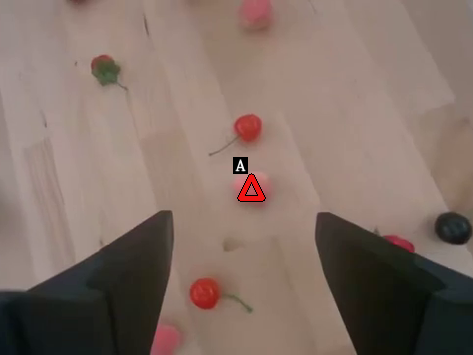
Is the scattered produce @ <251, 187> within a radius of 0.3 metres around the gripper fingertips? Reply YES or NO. YES
